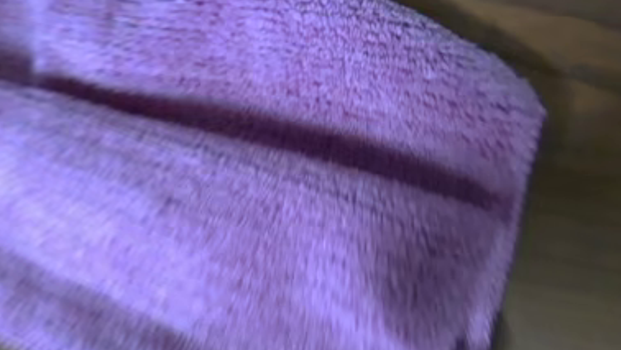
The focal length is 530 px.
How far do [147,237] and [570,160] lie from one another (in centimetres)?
11.8

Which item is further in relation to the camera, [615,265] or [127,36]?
[127,36]

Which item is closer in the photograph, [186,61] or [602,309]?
[602,309]

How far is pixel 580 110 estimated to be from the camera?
0.14 meters

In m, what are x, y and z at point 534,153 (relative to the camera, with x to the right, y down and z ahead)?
(0.058, -0.005, 0.144)

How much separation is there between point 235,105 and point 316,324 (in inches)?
2.64

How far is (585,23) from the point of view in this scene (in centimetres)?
14.2

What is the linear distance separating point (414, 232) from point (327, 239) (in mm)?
22

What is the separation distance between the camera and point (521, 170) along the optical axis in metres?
0.14

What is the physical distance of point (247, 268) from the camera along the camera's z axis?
14.5cm

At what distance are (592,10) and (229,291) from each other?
0.12 metres

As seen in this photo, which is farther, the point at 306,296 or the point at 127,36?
the point at 127,36

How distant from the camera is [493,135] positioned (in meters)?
0.14

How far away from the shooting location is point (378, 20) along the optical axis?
5.59 inches

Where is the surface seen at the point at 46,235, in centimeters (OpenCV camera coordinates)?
(-8.5, 2.0, 16.5)

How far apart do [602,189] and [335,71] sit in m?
0.07

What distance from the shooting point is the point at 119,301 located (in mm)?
160

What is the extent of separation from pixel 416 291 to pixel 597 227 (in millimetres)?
49

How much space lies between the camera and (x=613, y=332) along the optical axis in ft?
0.46

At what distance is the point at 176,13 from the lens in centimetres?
16.2

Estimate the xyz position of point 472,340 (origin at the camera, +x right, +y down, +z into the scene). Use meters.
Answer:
(0.041, 0.042, 0.136)
